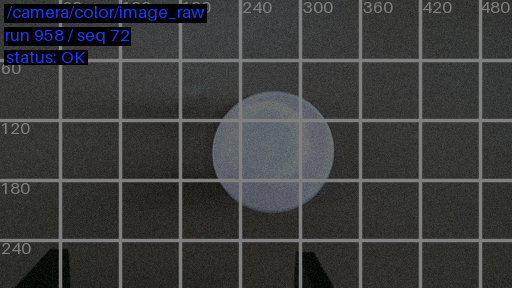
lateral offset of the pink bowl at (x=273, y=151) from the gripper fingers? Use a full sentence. For the fingers to line up with the pink bowl at (x=273, y=151), the hand should shift 8.1 cm to the right.
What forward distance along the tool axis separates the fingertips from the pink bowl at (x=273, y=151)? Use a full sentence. Only counting the approach direction, the pink bowl at (x=273, y=151) is forward of the fingertip plane by 25.3 cm.
